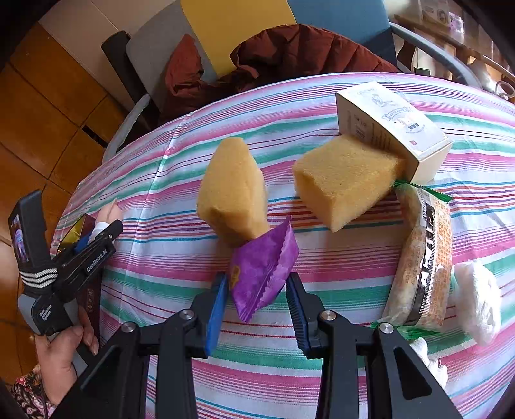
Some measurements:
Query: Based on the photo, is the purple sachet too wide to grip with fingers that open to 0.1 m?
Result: No
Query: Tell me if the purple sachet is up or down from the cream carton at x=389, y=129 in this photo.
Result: down
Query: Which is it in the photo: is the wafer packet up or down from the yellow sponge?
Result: down
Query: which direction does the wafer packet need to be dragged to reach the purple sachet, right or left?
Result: left
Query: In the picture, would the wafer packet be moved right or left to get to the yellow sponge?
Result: left
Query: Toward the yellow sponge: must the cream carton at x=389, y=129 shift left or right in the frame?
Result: left
